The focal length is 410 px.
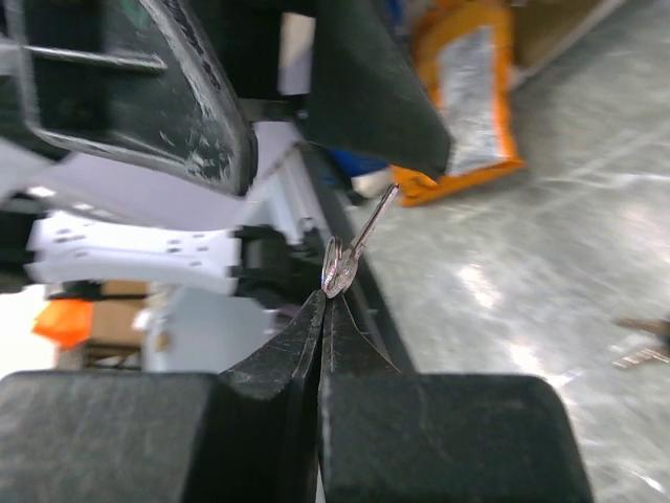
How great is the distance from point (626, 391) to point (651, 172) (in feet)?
0.59

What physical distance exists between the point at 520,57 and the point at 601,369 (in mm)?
305

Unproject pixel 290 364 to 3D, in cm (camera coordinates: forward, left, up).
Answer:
(8.3, 1.0, -2.3)

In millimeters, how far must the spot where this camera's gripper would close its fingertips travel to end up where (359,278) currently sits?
396

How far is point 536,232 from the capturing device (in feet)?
1.29

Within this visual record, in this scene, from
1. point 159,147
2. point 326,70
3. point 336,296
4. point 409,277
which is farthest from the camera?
point 409,277

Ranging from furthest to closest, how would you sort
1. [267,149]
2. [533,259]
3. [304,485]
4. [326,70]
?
1. [267,149]
2. [533,259]
3. [326,70]
4. [304,485]

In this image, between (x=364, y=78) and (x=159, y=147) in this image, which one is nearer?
(x=159, y=147)

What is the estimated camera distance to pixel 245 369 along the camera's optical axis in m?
0.08

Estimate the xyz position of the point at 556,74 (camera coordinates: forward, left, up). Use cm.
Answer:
(42.7, -22.4, 18.3)

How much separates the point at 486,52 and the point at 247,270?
0.34 m

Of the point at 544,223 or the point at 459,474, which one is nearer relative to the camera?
the point at 459,474

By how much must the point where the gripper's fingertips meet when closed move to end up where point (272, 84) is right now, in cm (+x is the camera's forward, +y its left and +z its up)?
(3.8, 2.7, 9.4)

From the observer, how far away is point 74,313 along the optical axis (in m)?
2.10

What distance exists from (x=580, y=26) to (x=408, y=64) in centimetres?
35.0

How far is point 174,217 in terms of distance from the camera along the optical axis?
797 millimetres

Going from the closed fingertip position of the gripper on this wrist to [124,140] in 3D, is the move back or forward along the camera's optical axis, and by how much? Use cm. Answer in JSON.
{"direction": "back", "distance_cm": 3.3}

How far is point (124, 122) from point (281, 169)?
0.66 m

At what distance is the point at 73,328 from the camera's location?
2.06m

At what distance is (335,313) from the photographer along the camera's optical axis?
0.12 meters

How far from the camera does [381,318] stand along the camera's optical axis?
0.50 metres

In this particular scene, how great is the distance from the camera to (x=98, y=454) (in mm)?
30

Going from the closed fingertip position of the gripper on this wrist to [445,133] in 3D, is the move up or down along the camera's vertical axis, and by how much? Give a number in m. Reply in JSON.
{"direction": "up", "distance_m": 0.056}

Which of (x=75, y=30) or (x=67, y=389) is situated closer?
(x=67, y=389)

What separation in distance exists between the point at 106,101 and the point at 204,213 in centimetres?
71.9

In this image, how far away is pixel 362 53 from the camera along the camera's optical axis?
149mm

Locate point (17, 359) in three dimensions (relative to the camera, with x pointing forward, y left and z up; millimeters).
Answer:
(2045, 1633, -555)
